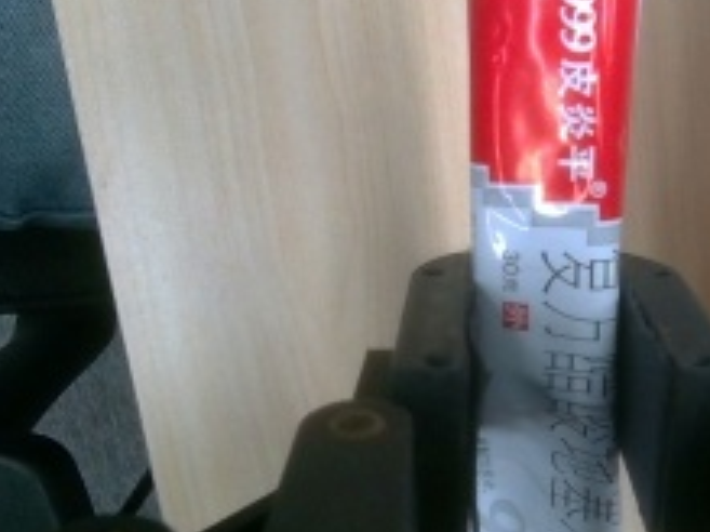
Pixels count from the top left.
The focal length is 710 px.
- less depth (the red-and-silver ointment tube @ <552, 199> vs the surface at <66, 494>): red-and-silver ointment tube @ <552, 199>
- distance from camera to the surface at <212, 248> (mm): 214
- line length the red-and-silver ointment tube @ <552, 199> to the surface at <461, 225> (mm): 130
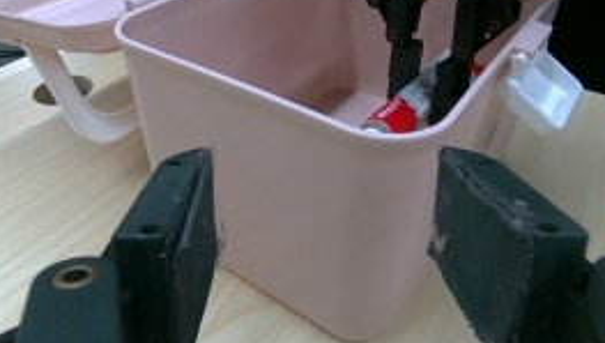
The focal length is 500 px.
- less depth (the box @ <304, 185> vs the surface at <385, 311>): box @ <304, 185>
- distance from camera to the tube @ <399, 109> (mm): 263
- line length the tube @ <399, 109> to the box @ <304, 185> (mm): 98
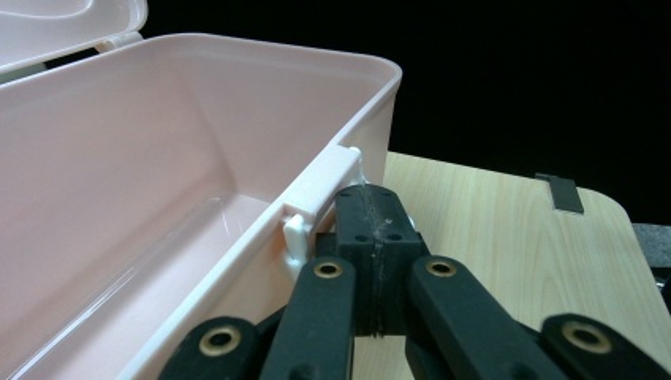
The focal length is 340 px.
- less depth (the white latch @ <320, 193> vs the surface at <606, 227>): white latch @ <320, 193>
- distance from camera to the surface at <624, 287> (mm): 216
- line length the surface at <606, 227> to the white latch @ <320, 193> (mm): 274
